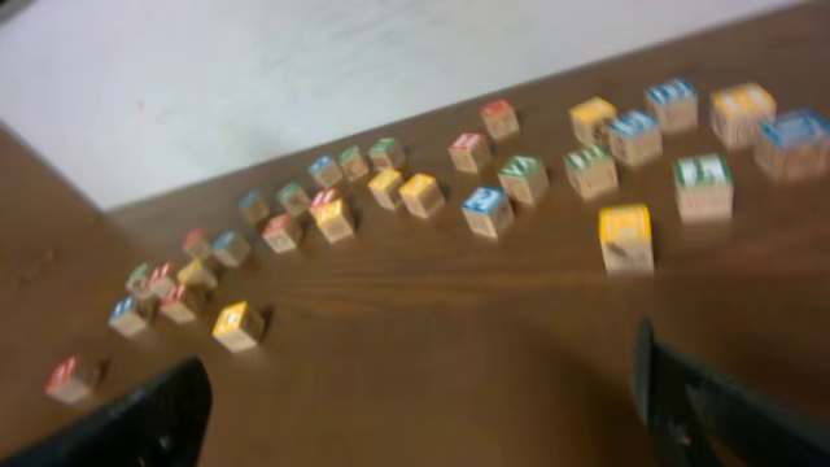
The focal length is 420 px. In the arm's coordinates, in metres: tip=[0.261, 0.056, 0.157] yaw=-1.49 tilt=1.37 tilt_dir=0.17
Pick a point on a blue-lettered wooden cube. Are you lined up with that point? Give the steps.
Blue-lettered wooden cube: pixel (794, 144)
Spot straight below the gripper: below the picture
Gap right in the picture ≈ 0.216 m
Gap up in the picture ≈ 0.200 m
Picture right, in the arm's axes = (cos(yaw), sin(yaw)) = (cos(-1.49), sin(-1.49)) = (0.081, -0.997)
Picture up, in the arm's axes = (-sin(yaw), cos(yaw)) = (0.997, 0.081)
Move = gap right × picture right + gap up × picture up = 0.216 × (0.081, -0.997) + 0.200 × (0.997, 0.081) = (0.217, -0.199) m
New position = tip + move = (0.261, 0.056) + (0.217, -0.199) = (0.478, -0.143) m
Length of the move = √(0.217² + (-0.199)²) = 0.294 m
Lined up (within 0.02 m)? 0.294 ≥ 0.02, so no
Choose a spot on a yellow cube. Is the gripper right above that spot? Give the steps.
Yellow cube: pixel (422, 195)
Spot straight below the gripper: below the picture
Gap right in the picture ≈ -0.046 m
Gap up in the picture ≈ 0.296 m
Picture right, in the arm's axes = (cos(yaw), sin(yaw)) = (cos(-1.49), sin(-1.49)) = (0.081, -0.997)
Picture up, in the arm's axes = (-sin(yaw), cos(yaw)) = (0.997, 0.081)
Move = gap right × picture right + gap up × picture up = -0.046 × (0.081, -0.997) + 0.296 × (0.997, 0.081) = (0.291, 0.070) m
New position = tip + move = (0.261, 0.056) + (0.291, 0.070) = (0.552, 0.126) m
Length of the move = √(0.291² + 0.070²) = 0.299 m
Lined up (within 0.02 m)? 0.299 ≥ 0.02, so no
